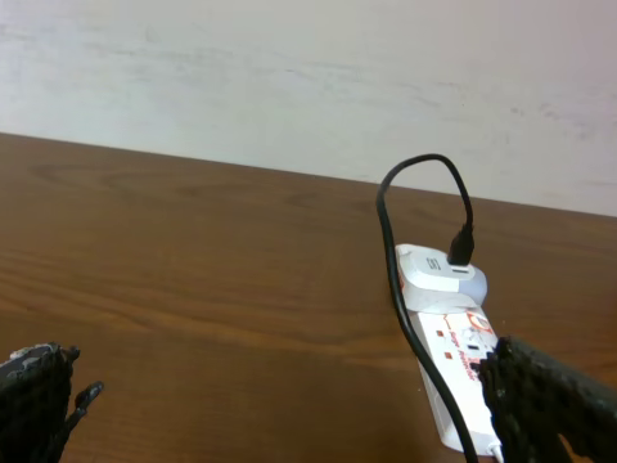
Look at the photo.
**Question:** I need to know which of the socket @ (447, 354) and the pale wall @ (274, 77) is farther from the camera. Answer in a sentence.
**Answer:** Between the socket @ (447, 354) and the pale wall @ (274, 77), the one lying at greater depth is the pale wall.

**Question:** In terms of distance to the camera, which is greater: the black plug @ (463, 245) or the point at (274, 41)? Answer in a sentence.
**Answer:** Given the black plug @ (463, 245) and the point at (274, 41), the farther one from the lens is the point at (274, 41).

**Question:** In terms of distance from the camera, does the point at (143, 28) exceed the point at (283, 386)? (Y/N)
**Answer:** Y.

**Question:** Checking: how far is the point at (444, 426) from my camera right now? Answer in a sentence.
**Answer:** The distance between the lens and the point at (444, 426) is 28.0 cm.

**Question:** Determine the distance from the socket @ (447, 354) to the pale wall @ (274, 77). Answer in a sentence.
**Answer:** Going straight from the socket @ (447, 354) to the pale wall @ (274, 77) covers 41.0 cm.

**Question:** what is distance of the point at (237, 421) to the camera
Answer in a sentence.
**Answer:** The point at (237, 421) lies at roughly 26.3 cm from the camera.

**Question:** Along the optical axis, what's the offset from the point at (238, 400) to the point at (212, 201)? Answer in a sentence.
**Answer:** The distance from the camera to the point at (212, 201) exceeds that to the point at (238, 400) by 22.9 cm.

